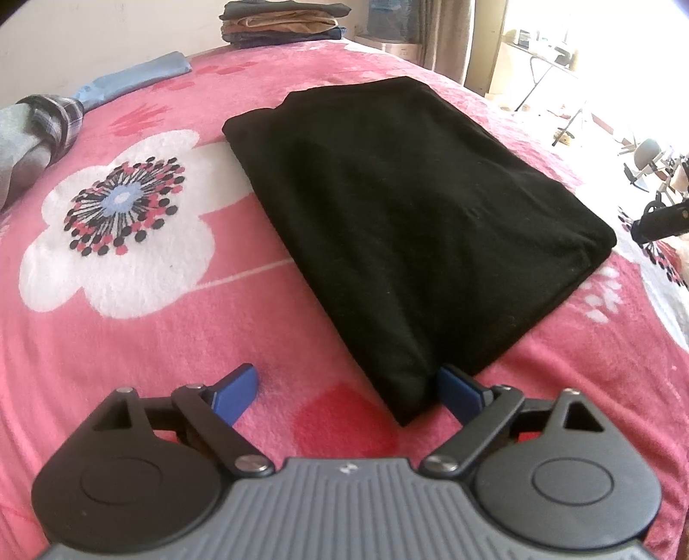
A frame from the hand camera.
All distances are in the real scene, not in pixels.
- Measure the spot at (255, 164) to the spot at (358, 387), straight line.
- ~17.9 centimeters
- I'm checking: the spot at (358, 387) further than 30 centimeters from the camera?
- No
- I need the depth offset of the spot at (255, 164) relative to the spot at (360, 345), please.
- About 7.1 centimeters further away.
- Where along the depth axis is the spot at (155, 89), counting from the camera?
- 40.7 centimeters from the camera.
- Which has more distance from the camera: the spot at (532, 256) or the spot at (259, 196)?
- The spot at (259, 196) is further.
- Let me check the distance from the spot at (155, 89) to the spot at (168, 389).
- I get 54.8 centimeters.
- Estimate the camera's range to the spot at (168, 389).
- 14.1 centimeters from the camera.
